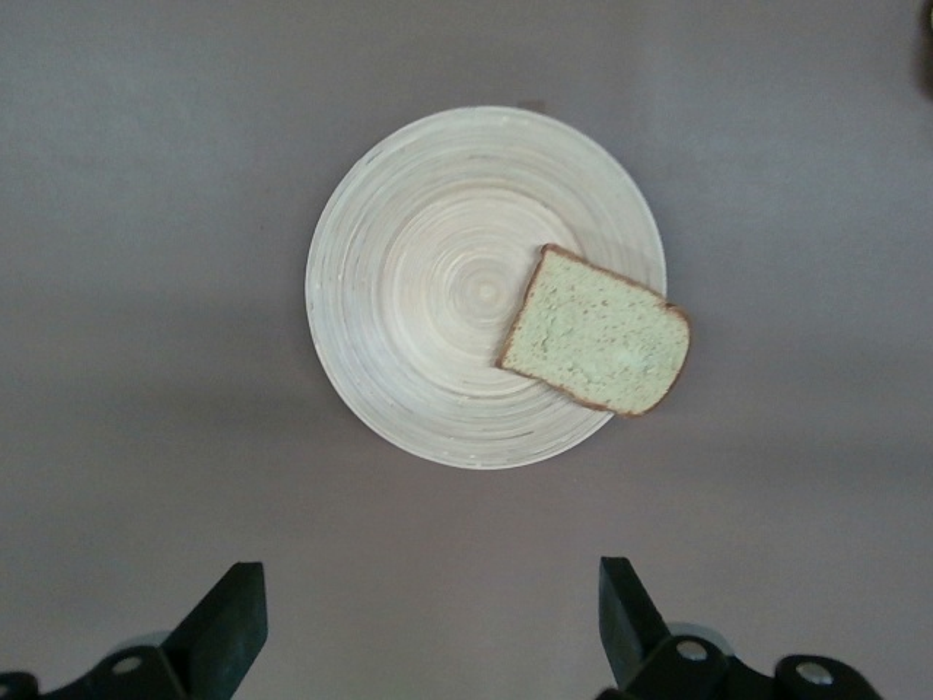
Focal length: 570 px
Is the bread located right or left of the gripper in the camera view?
right
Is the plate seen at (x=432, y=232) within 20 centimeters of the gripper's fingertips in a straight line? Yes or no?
No
